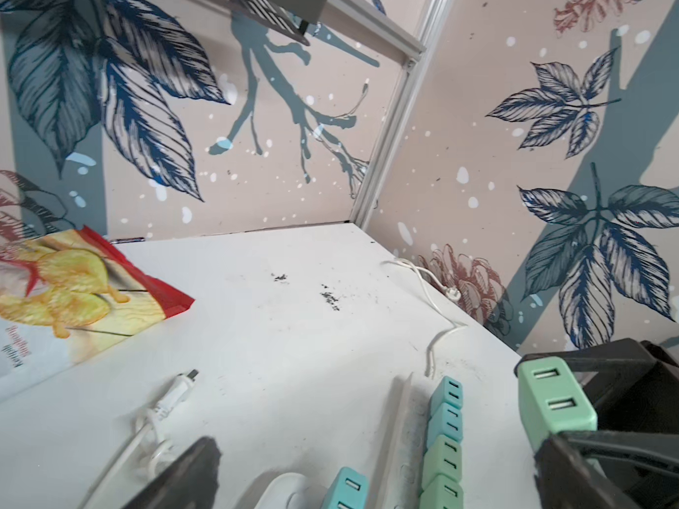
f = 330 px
Operator: To drag a cursor across this photo from the plug at [555, 402] to the long white strip at [391, 499], which way would you move the mouse, right or left?
Robot: Left
Operator: Suppose a cable pulls the plug at [555, 402] and the long white strip at [391, 499] toward the lens at the same speed. Does the long white strip at [391, 499] arrive first?
Robot: No
Operator: If this picture were rotated 180 degrees, would the long white strip at [391, 499] end up to the left or right of the plug at [555, 402]?
Robot: Right
Operator: Pulled directly away from the camera, would the long white strip at [391, 499] lead the way ahead of the plug at [555, 402]?
Robot: Yes
